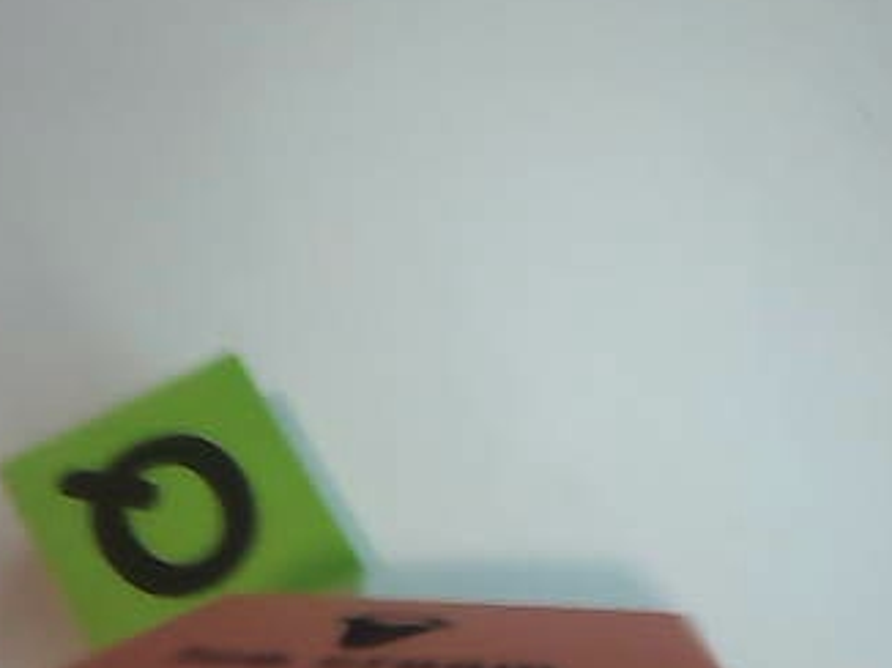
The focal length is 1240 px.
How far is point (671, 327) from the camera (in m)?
0.321
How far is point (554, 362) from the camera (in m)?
0.312
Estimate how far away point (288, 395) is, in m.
0.298
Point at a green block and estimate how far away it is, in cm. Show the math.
Pixel: (179, 499)
Endpoints: (59, 580), (301, 465)
Size in pixels = √((301 - 59)² + (580 - 465)²) = 268 px
Physical size ≈ 4.8 cm
Depth = focal length · physical size / size in pixels = 1240 · 4.8 / 268 = 22.2 cm
